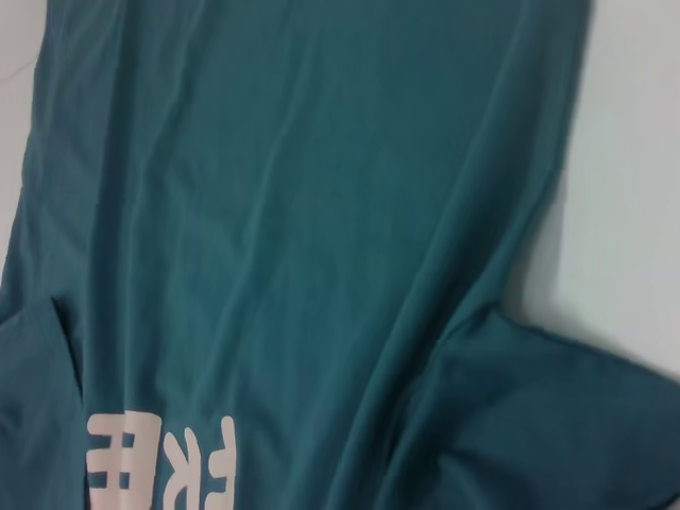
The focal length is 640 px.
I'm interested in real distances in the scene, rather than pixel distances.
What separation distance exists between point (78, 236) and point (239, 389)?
0.226 m

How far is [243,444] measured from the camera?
307 mm

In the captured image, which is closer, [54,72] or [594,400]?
[594,400]

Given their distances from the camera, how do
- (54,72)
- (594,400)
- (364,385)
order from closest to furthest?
(594,400), (364,385), (54,72)

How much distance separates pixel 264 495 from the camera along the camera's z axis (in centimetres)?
29.0

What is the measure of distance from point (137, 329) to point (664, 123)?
0.303 metres

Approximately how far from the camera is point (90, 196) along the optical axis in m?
0.472

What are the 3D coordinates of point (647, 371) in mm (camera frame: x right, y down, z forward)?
(92, 35, 200)

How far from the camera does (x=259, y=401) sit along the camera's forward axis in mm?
307

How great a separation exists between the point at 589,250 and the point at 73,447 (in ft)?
1.111

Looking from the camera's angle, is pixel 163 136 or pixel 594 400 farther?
pixel 163 136

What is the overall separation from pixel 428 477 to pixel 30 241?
0.421m

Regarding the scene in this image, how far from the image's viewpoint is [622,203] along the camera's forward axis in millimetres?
216

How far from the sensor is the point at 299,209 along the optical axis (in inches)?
12.48

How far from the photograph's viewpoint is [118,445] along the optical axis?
368 mm

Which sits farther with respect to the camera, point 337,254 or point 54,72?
point 54,72

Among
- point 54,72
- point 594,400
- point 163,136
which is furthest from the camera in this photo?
point 54,72

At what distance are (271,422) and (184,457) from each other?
0.068m

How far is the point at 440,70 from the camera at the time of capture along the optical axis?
0.893 ft

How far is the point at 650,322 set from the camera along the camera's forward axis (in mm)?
203

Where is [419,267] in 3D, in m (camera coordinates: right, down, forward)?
(0.029, 0.004, 0.258)

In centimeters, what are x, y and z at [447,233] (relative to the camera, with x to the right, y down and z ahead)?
(3.9, -1.0, 24.9)

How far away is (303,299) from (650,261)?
0.152 meters
